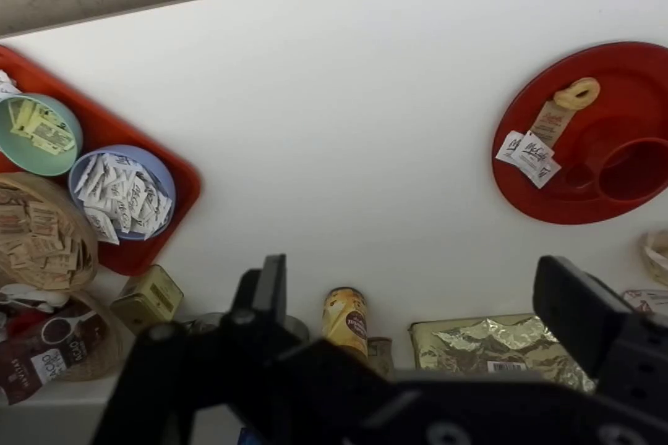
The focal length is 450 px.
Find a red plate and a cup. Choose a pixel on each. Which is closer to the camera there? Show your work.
Red plate: at (653, 88), depth ≈ 57.1 cm
Cup: at (626, 162), depth ≈ 63.4 cm
Comparison: 57.1 < 63.4
Answer: red plate
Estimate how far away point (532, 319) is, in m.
0.824
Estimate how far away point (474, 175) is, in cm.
67.1
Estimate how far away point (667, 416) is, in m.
0.080
